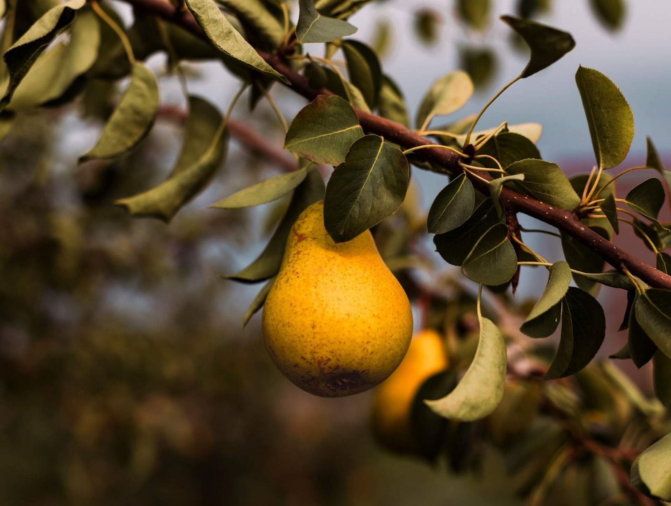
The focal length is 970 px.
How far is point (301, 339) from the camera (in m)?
0.42
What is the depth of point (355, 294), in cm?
43.0
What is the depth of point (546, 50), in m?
0.40
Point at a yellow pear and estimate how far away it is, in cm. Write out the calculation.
Location: (335, 311)
Opposite edges: (312, 204), (352, 393)
Size in the image = √((352 - 312)² + (393 - 204)²) = 193 px
True size ≈ 8.6 cm
Distance from the camera = focal length · true size / size in the image = 970 · 8.6 / 193 = 43.2 cm
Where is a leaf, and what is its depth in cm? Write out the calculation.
Location: (186, 165)
Opposite edges: (150, 216), (220, 114)
Size in the image = √((220 - 150)² + (216 - 114)²) = 124 px
True size ≈ 6.8 cm
Distance from the camera = focal length · true size / size in the image = 970 · 6.8 / 124 = 53.2 cm
